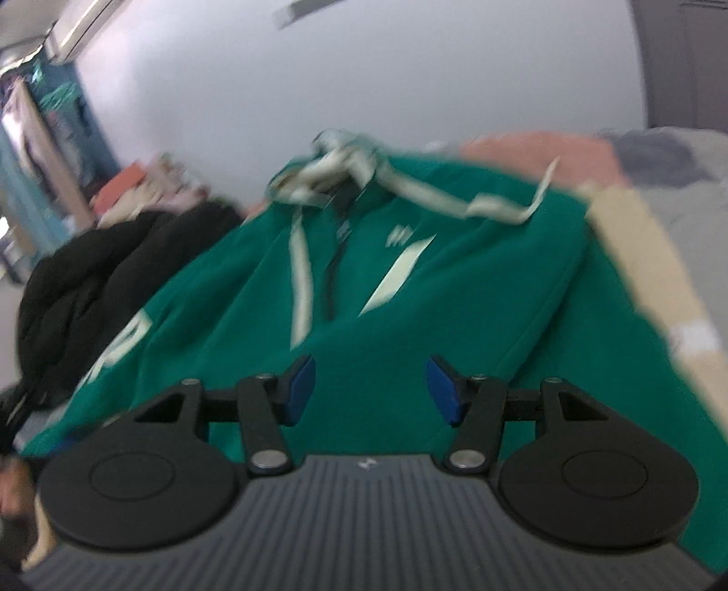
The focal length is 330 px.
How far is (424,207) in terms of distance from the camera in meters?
0.36

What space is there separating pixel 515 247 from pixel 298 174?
397mm

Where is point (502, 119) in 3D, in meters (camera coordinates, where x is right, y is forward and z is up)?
(0.587, 1.284, 0.711)

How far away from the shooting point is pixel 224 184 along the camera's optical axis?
5.462ft

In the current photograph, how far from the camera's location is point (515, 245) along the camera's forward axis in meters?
0.25

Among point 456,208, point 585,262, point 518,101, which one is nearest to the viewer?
point 585,262

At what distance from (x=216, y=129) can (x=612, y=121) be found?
6.370ft

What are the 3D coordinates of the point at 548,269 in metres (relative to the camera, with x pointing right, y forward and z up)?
(0.135, 0.227, 0.008)

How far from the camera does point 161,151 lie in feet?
5.09

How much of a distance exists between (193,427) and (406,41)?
58.46 inches

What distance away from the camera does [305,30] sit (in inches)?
44.21

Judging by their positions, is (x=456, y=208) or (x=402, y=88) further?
(x=402, y=88)

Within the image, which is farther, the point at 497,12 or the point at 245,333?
the point at 497,12

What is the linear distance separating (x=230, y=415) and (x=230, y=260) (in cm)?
42.4

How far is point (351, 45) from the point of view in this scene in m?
1.16

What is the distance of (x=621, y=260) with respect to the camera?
0.24 metres

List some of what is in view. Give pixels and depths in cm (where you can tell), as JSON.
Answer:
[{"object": "plain white wall", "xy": [364, 82], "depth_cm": 126.6}, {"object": "green hoodie", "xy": [410, 282]}]

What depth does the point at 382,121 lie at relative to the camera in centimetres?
137.5
